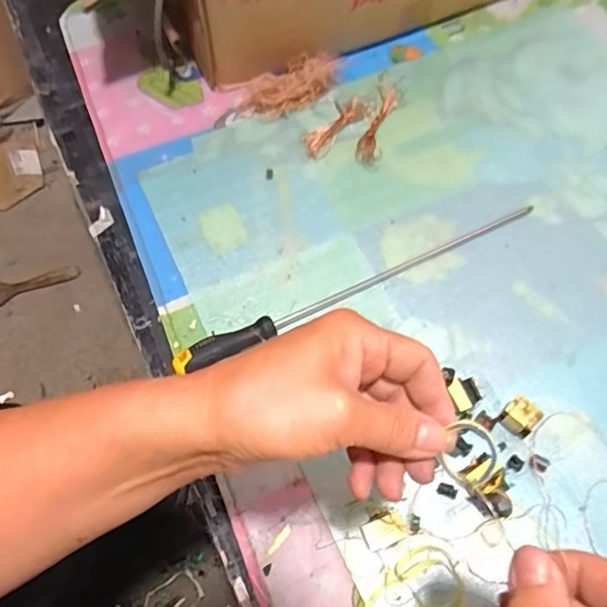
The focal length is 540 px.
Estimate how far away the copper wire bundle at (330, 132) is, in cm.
61.8
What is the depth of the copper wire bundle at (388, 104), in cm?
62.0
